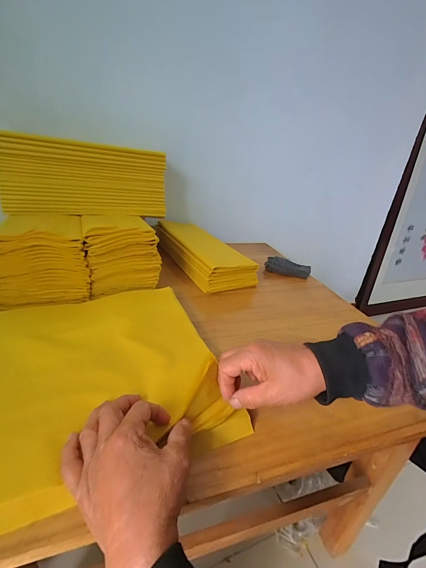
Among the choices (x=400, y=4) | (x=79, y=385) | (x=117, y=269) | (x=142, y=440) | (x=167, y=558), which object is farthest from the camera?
(x=400, y=4)

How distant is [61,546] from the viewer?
22.2cm

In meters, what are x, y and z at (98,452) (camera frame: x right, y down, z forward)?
(-0.096, 0.142, 0.240)

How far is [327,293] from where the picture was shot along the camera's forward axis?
636mm

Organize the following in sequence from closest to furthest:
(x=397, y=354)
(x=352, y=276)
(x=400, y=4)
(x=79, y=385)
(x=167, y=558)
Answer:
(x=167, y=558), (x=397, y=354), (x=79, y=385), (x=400, y=4), (x=352, y=276)

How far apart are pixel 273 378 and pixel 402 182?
4.041ft

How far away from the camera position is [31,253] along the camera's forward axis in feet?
1.42

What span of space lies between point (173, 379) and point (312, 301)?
0.37m

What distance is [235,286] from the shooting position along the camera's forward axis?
0.61 m

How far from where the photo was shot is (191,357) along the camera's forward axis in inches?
15.01

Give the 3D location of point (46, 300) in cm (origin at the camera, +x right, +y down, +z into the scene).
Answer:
(-27.9, 2.8, 47.6)

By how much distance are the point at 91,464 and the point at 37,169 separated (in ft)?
1.76

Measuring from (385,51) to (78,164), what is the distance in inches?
31.97

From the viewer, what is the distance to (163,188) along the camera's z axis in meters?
0.65

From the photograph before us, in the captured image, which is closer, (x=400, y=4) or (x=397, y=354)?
(x=397, y=354)

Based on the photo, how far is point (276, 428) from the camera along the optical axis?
1.067 ft

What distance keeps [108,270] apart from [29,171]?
258 millimetres

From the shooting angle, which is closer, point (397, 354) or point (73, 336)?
point (397, 354)

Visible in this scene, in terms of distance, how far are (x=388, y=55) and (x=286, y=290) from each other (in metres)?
0.70

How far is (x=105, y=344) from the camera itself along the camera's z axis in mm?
388

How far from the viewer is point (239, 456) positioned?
29.3 cm

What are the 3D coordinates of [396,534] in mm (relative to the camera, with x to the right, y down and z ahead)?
(404, 550, 624)

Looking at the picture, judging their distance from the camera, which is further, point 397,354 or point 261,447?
point 261,447
